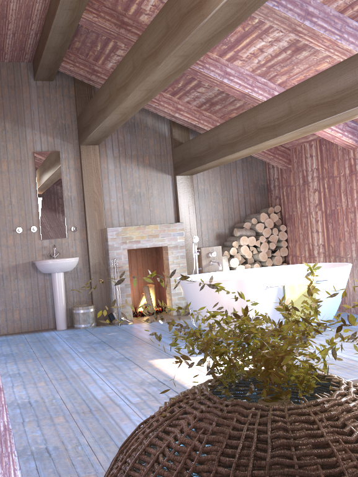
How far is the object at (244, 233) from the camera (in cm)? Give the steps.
Endpoints: (233, 232), (255, 233)
True size ≈ 32.2 cm
Size in the image = sqrt((255 - 233)^2 + (233 - 232)^2) = 22 px
Focal length ≈ 550 px
Distance from the camera = focal length * true size / size in the image = 550 * 32.2 / 22 = 805.0 cm
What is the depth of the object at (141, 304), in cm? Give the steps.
Endpoints: (143, 294), (137, 312)
True size ≈ 28.9 cm
Size in the image = sqrt((143 - 137)^2 + (312 - 294)^2) = 19 px
Distance from the camera = focal length * true size / size in the image = 550 * 28.9 / 19 = 836.6 cm
